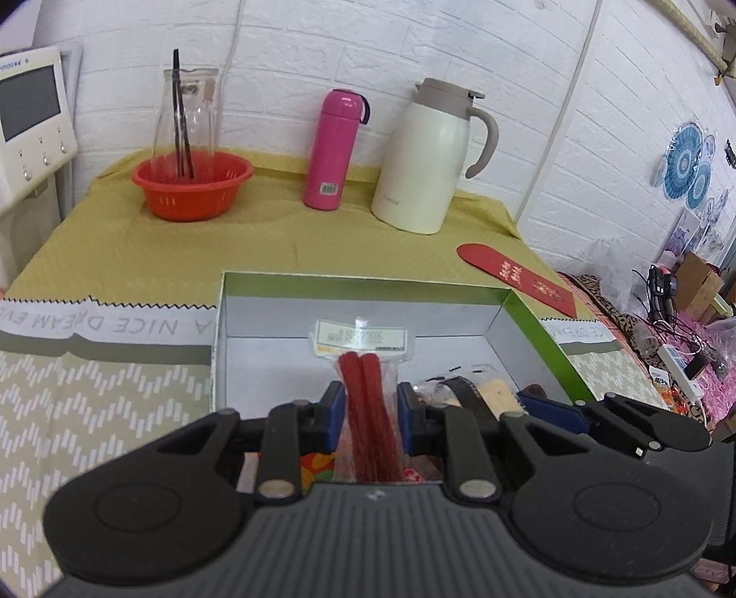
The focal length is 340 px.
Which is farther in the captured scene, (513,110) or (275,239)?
(513,110)

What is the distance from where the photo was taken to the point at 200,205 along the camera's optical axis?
386 millimetres

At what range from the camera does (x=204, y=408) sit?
21.5 centimetres

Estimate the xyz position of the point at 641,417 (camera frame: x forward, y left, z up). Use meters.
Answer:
(0.151, -0.155, -0.066)

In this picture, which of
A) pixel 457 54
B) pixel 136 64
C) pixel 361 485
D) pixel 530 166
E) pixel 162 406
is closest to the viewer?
pixel 361 485

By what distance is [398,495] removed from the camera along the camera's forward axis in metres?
0.057

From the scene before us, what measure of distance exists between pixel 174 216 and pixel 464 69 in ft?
1.772

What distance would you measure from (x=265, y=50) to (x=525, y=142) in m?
0.541

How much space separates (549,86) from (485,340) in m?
0.580

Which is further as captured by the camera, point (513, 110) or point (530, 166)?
point (530, 166)

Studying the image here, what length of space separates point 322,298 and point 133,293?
19.6cm

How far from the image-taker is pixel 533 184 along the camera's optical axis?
0.695m

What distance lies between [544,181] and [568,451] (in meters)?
0.775

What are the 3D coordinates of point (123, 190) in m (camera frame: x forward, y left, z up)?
(0.412, 0.410, 0.184)

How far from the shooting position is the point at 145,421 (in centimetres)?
18.8

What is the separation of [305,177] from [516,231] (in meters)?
0.490

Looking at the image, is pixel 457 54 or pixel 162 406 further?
pixel 457 54

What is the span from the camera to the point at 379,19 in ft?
1.352

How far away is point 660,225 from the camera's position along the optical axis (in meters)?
0.916

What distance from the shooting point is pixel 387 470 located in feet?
0.440

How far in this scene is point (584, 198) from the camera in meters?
0.758

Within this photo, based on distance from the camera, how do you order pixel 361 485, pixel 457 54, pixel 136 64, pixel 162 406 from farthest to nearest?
pixel 457 54 > pixel 136 64 > pixel 162 406 > pixel 361 485

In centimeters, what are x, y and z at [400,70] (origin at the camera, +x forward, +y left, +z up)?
(48.2, -3.6, 39.9)
